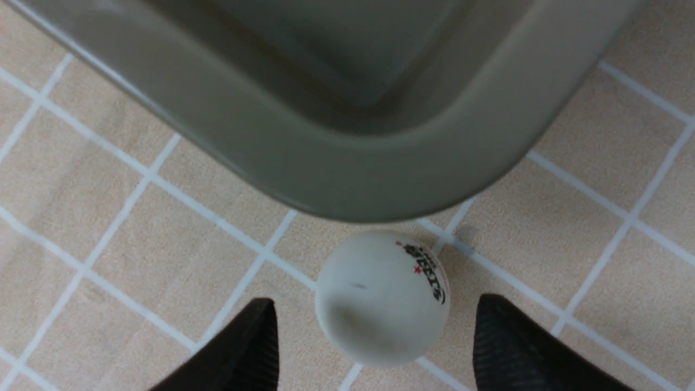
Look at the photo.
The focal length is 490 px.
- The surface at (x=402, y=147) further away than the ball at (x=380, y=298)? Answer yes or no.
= No
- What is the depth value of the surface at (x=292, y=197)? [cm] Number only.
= 9
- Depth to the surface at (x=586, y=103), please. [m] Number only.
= 0.18
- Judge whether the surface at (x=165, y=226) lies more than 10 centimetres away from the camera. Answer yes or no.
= Yes
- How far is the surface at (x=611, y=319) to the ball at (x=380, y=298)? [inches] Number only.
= 4
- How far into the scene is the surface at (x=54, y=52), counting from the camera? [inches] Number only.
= 7
